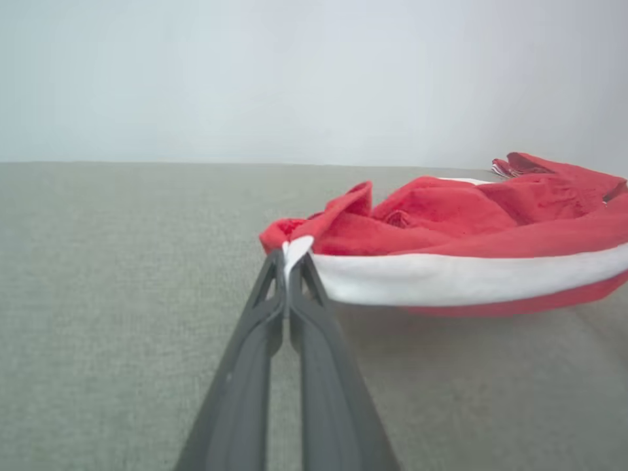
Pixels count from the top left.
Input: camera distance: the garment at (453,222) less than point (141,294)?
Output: No
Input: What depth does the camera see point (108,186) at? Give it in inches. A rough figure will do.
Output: I'd say 12 inches.
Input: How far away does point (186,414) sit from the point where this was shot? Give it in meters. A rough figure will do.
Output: 0.15 meters from the camera.
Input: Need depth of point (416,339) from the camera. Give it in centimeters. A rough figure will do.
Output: Roughly 22 centimeters.
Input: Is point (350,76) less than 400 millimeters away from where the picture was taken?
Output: No
